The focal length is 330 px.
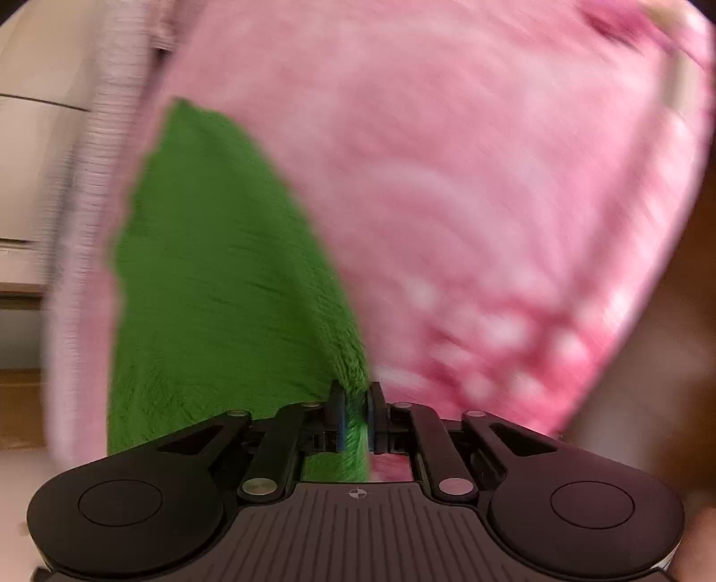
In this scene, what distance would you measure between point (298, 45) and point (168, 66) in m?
0.426

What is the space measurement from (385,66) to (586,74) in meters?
0.133

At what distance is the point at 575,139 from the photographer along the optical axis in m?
0.123

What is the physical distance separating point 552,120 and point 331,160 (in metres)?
0.143

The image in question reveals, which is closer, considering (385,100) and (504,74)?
(504,74)

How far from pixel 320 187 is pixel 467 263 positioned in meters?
0.114

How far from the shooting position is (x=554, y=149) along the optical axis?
0.426 ft

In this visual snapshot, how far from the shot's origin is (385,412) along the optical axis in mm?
101

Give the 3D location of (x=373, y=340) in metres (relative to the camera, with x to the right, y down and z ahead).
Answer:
(0.009, 0.017, 0.193)

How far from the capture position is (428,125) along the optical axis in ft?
0.548

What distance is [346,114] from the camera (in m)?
0.202

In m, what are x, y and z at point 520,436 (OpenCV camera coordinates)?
(0.041, 0.032, 0.073)

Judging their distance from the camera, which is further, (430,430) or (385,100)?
(385,100)

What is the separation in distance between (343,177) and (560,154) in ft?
0.437

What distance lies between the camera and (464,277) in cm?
16.5

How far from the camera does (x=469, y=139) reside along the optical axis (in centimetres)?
15.4

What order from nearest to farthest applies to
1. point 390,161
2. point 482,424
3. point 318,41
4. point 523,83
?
point 482,424 → point 523,83 → point 390,161 → point 318,41

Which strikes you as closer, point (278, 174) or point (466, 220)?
point (466, 220)

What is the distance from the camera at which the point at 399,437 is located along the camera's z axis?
93mm

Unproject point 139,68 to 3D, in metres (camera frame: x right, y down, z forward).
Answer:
(-0.413, -0.455, 0.391)

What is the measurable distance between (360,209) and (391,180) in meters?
0.027

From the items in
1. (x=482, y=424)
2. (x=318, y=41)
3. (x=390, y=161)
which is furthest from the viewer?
(x=318, y=41)

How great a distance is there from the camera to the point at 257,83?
0.263 m
